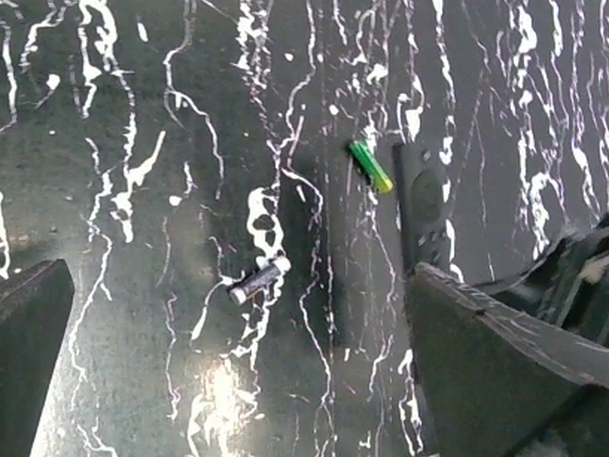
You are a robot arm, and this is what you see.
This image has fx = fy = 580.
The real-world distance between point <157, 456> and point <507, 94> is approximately 414 mm.
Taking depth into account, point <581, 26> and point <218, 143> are 459 mm apart.
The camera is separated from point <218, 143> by 340 mm.
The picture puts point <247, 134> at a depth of 354 mm.
